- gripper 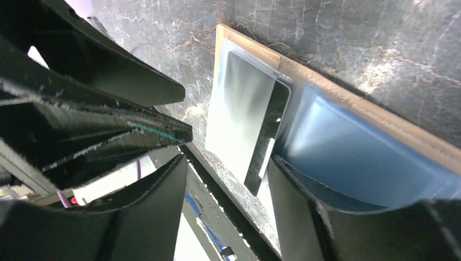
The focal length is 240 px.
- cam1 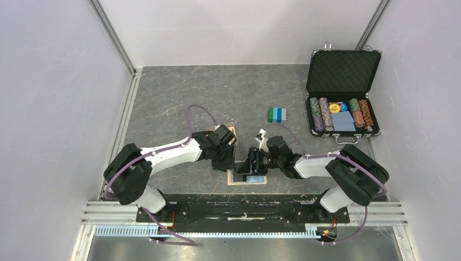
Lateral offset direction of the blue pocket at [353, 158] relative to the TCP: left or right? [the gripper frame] Right
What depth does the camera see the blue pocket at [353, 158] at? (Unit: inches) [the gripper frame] Around 4.1 in
